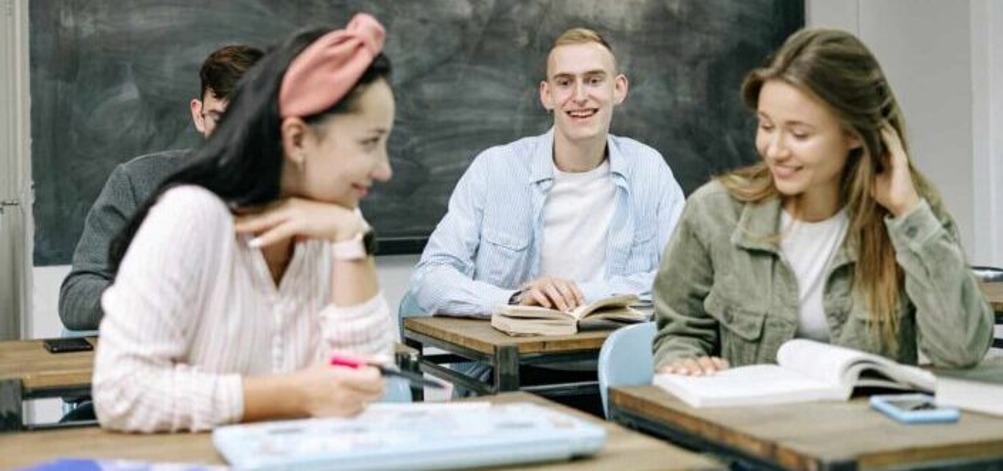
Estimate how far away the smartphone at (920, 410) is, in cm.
182.1
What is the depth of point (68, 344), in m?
2.84
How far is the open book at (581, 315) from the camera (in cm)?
302.3
